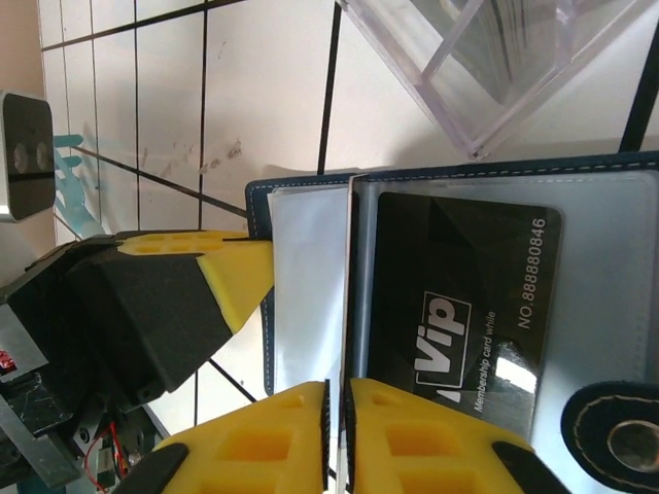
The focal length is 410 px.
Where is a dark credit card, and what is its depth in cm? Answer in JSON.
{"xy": [465, 268], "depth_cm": 11.0}
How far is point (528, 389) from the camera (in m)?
0.10
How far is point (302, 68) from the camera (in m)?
0.16
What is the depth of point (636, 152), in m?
0.08
